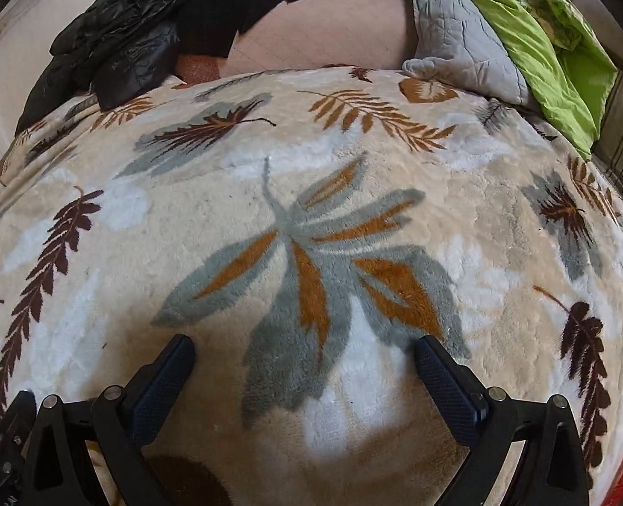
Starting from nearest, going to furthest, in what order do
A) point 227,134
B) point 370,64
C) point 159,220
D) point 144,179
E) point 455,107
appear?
point 159,220 → point 144,179 → point 227,134 → point 455,107 → point 370,64

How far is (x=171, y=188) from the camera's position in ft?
0.530

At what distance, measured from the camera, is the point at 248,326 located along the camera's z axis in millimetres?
105

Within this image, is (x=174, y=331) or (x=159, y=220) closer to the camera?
(x=174, y=331)

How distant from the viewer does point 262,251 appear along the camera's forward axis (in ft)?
0.423

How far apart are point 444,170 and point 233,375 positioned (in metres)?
0.196

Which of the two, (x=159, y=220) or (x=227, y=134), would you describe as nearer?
(x=159, y=220)

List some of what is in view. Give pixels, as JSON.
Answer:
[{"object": "black jacket", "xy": [113, 43]}]

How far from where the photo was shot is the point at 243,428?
0.261 ft

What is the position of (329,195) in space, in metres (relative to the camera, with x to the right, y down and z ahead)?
(0.011, -0.034, 0.154)

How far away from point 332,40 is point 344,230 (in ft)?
1.499

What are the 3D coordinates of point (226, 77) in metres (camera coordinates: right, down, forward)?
(-0.139, -0.294, 0.350)

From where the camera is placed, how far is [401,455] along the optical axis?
73mm

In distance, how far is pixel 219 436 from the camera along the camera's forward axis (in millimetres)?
77

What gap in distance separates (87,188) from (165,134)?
97 mm

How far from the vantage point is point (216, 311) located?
109 millimetres

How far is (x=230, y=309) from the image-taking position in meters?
0.110

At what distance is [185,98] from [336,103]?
0.707 feet
